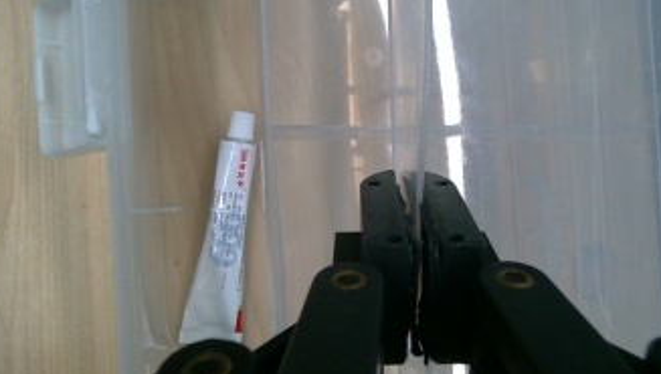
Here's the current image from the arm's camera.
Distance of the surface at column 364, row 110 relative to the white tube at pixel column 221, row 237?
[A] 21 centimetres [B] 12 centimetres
[B] 12 centimetres
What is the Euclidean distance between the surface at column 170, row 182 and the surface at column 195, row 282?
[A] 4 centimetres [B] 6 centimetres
[B] 6 centimetres
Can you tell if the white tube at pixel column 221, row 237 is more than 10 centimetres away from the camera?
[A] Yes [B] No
[A] Yes
